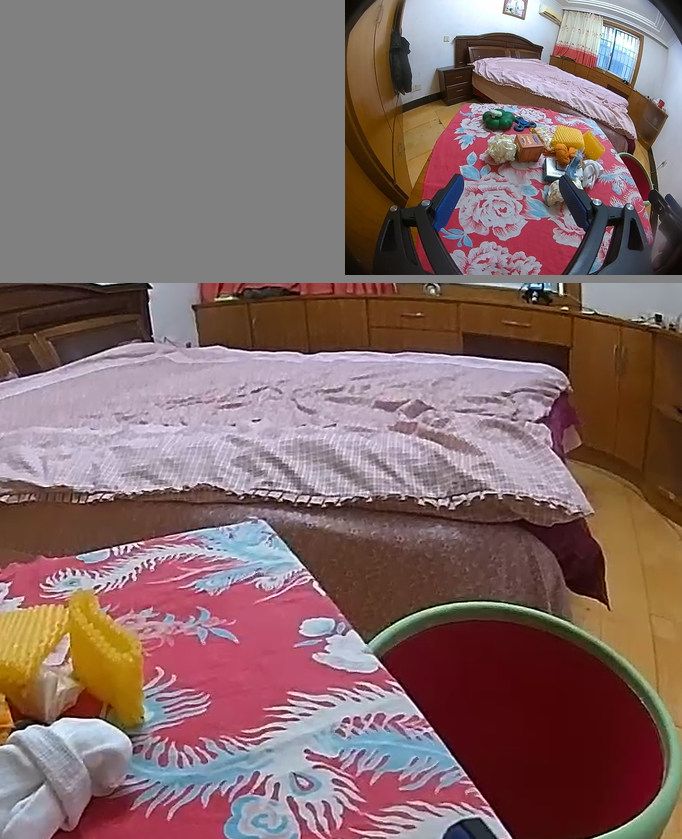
Q: Where along the depth axis is pixel (x=548, y=702), counting from the camera?
A: Maybe 0.44 metres.
Q: Which is nearer in depth, the bed at (x=230, y=437) or pixel (x=197, y=718)?
A: Pixel (x=197, y=718) sits closer.
Q: Guess how far pixel (x=47, y=417) is from the lens.
A: That's 1.56 metres.
Q: Need depth of pixel (x=679, y=612) from the camera.
A: Close to 1.53 metres.
Q: the depth at pixel (x=468, y=371)?
A: The depth is 1.88 metres.
Q: Estimate the distance from the camera to pixel (x=176, y=413).
A: Roughly 1.46 metres from the viewpoint.
Q: Distance of pixel (x=645, y=519) from the lens?
A: Maybe 2.20 metres.
